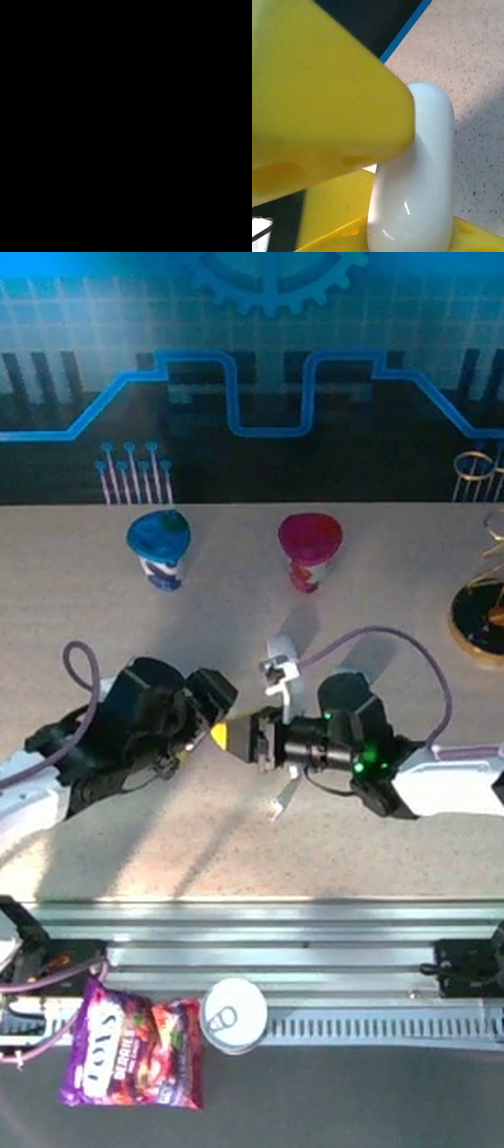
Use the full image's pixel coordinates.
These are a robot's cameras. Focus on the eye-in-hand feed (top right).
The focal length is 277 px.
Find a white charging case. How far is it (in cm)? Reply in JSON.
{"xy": [415, 194], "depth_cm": 6.5}
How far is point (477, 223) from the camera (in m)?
0.228
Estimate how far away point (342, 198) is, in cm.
12.7
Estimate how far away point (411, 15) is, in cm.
63.1
